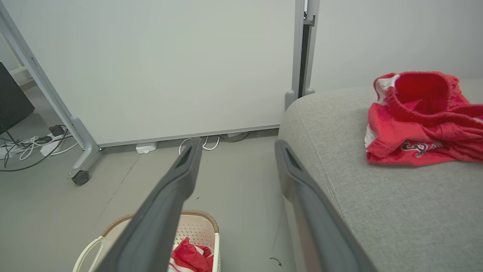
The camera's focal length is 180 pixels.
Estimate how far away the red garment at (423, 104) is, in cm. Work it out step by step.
Real size ≈ 12.5 cm
Edge pixels: (423, 71), (423, 165)
Size in the image = 165 − 71 = 94 px
Distance = focal length × real size ÷ size in the image = 180 × 12.5 ÷ 94 = 23.9 cm
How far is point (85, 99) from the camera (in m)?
0.76
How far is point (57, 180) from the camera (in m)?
0.83
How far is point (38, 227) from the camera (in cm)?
63.5
